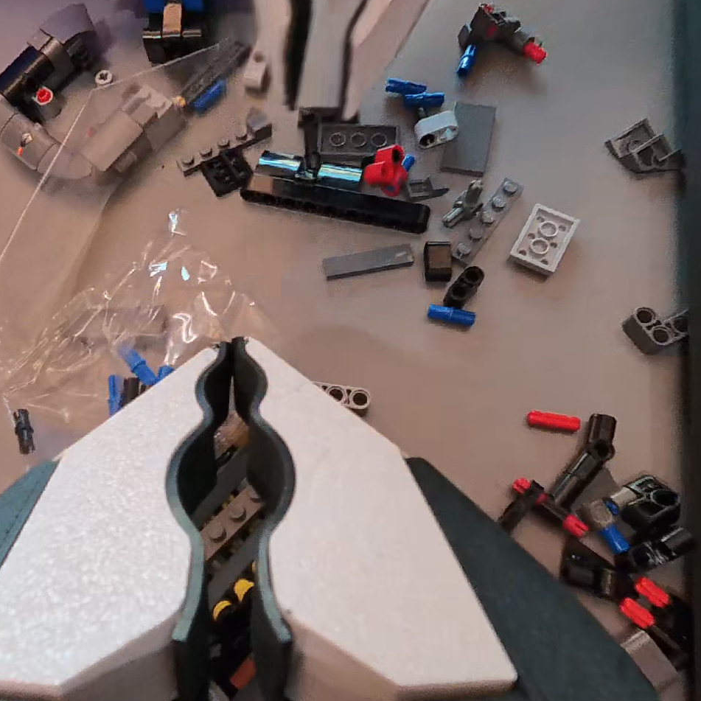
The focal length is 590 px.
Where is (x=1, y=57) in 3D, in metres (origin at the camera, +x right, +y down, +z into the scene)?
(-0.161, -0.132, 0.257)

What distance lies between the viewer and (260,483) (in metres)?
0.105

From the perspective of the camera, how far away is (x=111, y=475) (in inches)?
3.32

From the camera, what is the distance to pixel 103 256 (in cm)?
22.1

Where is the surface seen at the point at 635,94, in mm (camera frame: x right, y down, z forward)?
(105, -97, 273)

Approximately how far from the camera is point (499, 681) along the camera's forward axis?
0.065 m

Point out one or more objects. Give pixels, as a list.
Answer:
- clear bag [132,321]

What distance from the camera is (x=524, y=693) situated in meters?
0.064

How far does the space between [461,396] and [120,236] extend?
0.465 ft

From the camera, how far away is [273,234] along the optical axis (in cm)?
23.2

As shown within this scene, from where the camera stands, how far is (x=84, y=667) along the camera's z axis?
57mm

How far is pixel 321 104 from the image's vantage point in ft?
0.857
